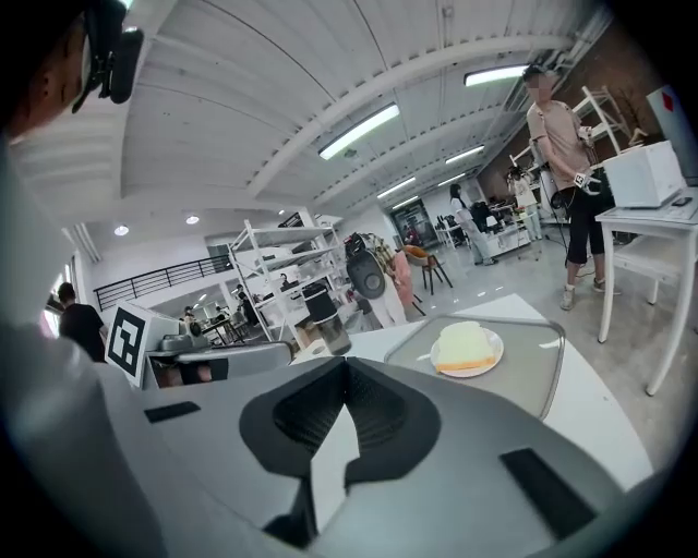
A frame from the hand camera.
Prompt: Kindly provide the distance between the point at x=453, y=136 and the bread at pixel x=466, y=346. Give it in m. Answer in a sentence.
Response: That's roughly 5.02 m.

